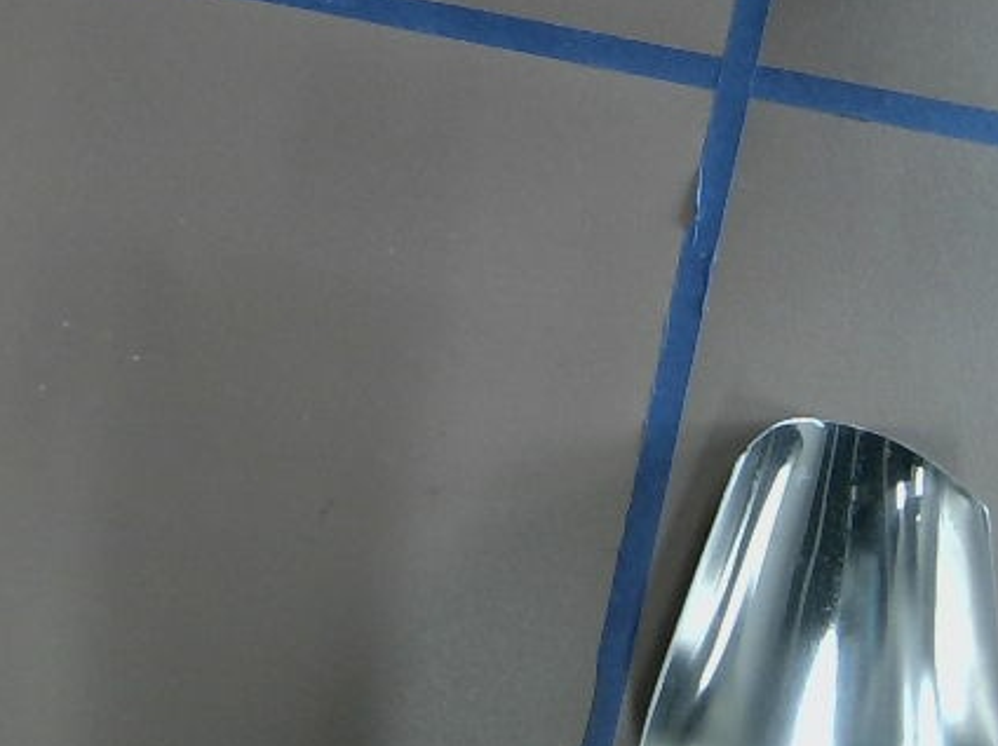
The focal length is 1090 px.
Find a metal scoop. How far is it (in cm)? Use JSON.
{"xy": [830, 679], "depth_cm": 29.9}
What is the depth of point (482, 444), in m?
0.324
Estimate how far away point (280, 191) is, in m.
0.325
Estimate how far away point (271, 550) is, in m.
0.326
